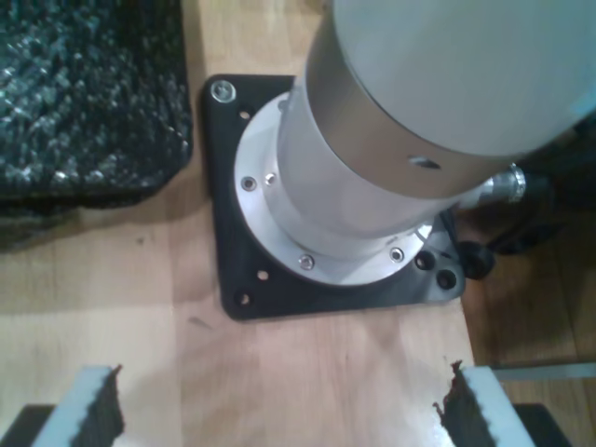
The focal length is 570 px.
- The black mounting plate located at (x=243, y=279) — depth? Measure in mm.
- 308 millimeters or so.
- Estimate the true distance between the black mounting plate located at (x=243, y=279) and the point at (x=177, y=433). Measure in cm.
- My estimate is 8.3 centimeters.
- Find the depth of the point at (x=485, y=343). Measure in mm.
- That's 1115 millimeters.
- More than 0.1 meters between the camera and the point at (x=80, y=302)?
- yes
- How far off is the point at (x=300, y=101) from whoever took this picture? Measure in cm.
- 23.2 centimeters.
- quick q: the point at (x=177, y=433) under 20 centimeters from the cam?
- no
